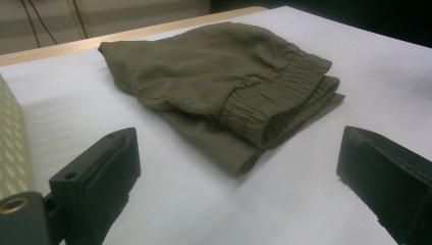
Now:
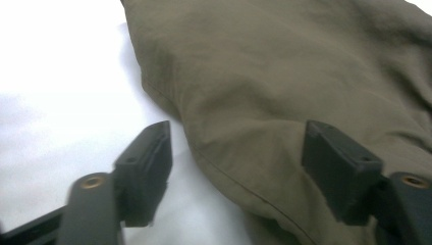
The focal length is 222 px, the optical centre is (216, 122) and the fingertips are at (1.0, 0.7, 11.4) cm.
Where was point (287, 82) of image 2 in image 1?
[185, 66]
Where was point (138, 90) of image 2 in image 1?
[112, 88]
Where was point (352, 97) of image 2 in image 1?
[226, 69]
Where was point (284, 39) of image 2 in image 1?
[185, 52]
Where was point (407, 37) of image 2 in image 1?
[255, 40]
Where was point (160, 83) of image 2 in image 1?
[121, 77]
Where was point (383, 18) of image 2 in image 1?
[242, 34]
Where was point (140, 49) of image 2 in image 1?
[110, 67]
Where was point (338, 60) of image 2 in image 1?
[220, 57]
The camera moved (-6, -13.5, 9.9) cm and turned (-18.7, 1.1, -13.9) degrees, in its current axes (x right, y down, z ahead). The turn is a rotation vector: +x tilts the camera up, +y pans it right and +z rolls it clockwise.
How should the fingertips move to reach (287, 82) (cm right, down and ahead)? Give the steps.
In image 1: (185, 66)
Lens distortion: small
Corrected for the turn = (185, 66) rotated by (18.7, -1.1, 13.9) degrees = (202, -29)
Disparity in y = -29 - 82 = -111 px
Pixels from centre = -29 - 122 = -151 px
Depth = (focal length · move down - pixels from centre · move ahead) / disparity = (222 · (-13.5) - (-151) · 9.9) / (-111) = (-2997 - (-1494.9)) / (-111) = -1502.1 / (-111) = 13.5 cm
Right of the camera = (x - centre x) · depth / focal length = (287 - 216) · 13.5 / 222 = 4.3 cm
Down from the camera = (y - centre y) · depth / focal length = (82 - 122) · 13.5 / 222 = -2.4 cm
From the fingertips = (right, down, depth) - fingertips = (4.3, -2.4, 13.5) - (1.0, 0.7, 11.4) = (3.3, -3.1, 2.1) cm
Between the fingers? no
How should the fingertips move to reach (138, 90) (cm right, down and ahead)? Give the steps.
In image 1: (112, 88)
Lens distortion: small
Corrected for the turn = (112, 88) rotated by (18.7, -1.1, 13.9) degrees = (115, -23)
Disparity in y = -23 - 90 = -113 px
Pixels from centre = -23 - 122 = -145 px
Depth = (focal length · move down - pixels from centre · move ahead) / disparity = (222 · (-13.5) - (-145) · 9.9) / (-113) = (-2997 - (-1435.5)) / (-113) = -1561.5 / (-113) = 13.8 cm
Right of the camera = (x - centre x) · depth / focal length = (138 - 216) · 13.8 / 222 = -4.8 cm
Down from the camera = (y - centre y) · depth / focal length = (90 - 122) · 13.8 / 222 = -2.0 cm
From the fingertips = (right, down, depth) - fingertips = (-4.8, -2.0, 13.8) - (1.0, 0.7, 11.4) = (-5.8, -2.7, 2.4) cm
Between the fingers? no
